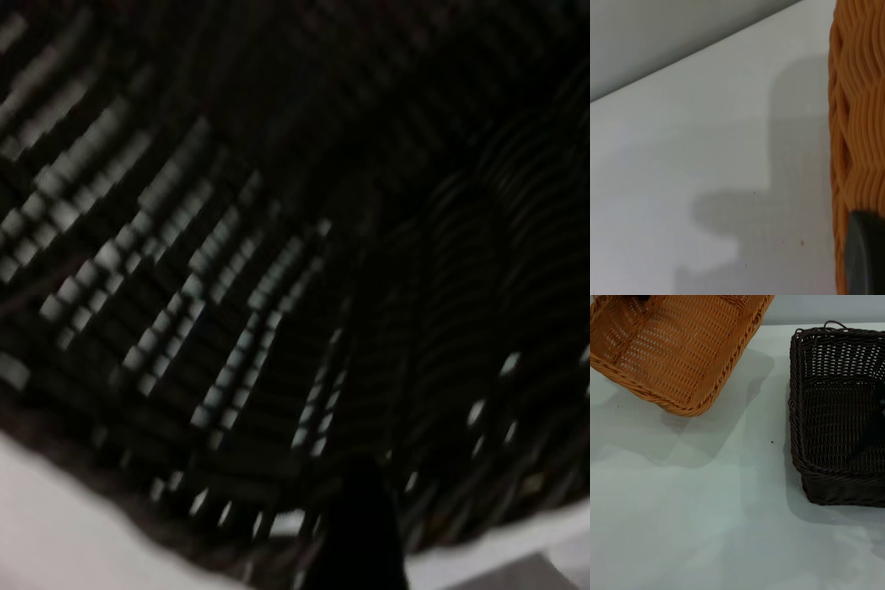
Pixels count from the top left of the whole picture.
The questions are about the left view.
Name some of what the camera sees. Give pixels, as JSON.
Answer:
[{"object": "dark weave", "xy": [269, 248]}]

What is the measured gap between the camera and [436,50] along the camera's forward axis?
0.664 ft

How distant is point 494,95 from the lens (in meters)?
0.203

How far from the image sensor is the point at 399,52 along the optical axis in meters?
0.206

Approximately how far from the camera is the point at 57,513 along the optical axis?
0.378m

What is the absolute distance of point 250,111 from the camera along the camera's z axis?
232 mm

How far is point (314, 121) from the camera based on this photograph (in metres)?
0.226

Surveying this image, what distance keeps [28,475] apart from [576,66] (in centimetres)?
30.8

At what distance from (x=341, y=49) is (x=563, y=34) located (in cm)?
5.9

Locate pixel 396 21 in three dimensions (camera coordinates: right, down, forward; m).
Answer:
(0.027, -0.073, 0.202)

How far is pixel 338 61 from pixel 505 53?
46mm

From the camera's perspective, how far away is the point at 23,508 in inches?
14.76

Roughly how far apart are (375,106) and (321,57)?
21mm

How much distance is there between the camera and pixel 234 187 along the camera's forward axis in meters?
0.245

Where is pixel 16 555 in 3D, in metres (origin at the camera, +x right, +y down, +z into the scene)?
(-0.142, 0.133, 0.382)
